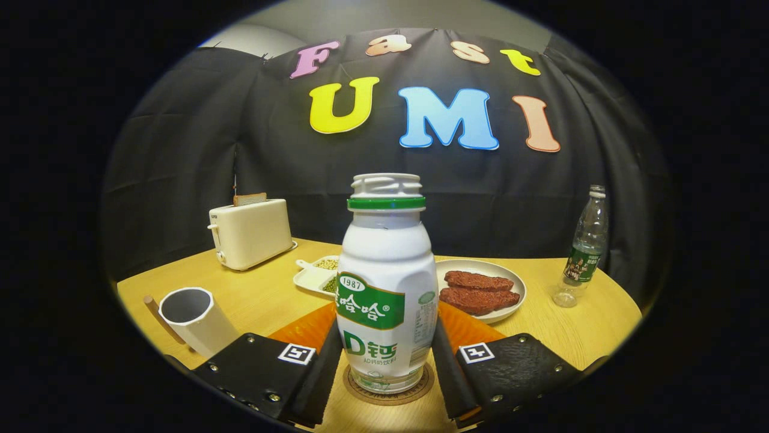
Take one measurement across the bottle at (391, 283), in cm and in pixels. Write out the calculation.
Actual span ≈ 4.8 cm
Opposite edges: (337, 283), (437, 283)
Span in the image = 437 - 337 = 100 px
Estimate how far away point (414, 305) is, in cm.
8.4
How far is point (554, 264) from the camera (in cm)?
36.2
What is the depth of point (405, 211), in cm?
8.5
